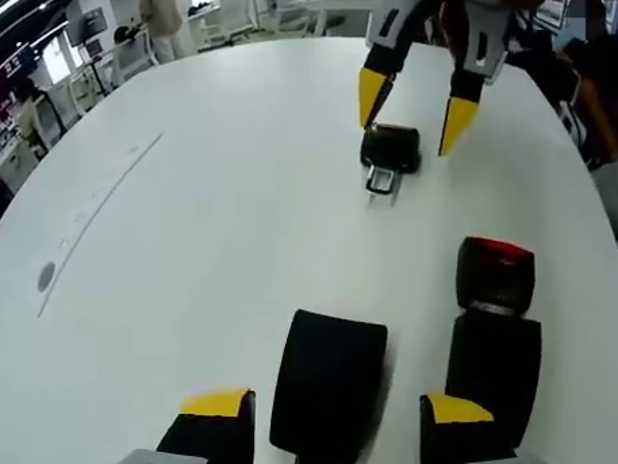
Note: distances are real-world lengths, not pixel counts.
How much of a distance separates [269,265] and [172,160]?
203 millimetres

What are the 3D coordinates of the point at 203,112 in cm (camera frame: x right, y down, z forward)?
(-15.2, -17.1, 36.6)

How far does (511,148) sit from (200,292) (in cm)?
33.5

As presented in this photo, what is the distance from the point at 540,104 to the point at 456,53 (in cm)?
30.9

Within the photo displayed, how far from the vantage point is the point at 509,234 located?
18.7cm

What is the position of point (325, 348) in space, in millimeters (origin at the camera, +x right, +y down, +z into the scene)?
(7, 56, 131)

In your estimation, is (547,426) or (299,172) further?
(299,172)

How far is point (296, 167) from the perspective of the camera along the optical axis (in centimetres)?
25.8

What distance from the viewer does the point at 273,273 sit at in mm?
195

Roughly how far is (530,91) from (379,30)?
14.99 inches

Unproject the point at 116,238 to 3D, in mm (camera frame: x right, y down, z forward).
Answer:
(-195, 2, 244)

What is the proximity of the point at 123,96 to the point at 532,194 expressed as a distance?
0.821 metres

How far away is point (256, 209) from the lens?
233mm

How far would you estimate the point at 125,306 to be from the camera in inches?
7.70

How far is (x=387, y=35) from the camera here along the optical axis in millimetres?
172

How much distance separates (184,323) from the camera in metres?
0.181

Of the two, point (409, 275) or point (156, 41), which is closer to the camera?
point (409, 275)

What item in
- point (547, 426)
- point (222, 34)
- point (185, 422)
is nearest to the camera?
point (185, 422)

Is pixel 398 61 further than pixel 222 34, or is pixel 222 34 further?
pixel 222 34

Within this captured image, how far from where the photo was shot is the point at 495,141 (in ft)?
0.844

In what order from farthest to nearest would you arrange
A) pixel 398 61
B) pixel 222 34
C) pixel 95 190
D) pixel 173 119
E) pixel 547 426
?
pixel 222 34
pixel 173 119
pixel 95 190
pixel 398 61
pixel 547 426

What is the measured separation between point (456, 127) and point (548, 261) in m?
0.128

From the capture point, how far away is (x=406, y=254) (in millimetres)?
189
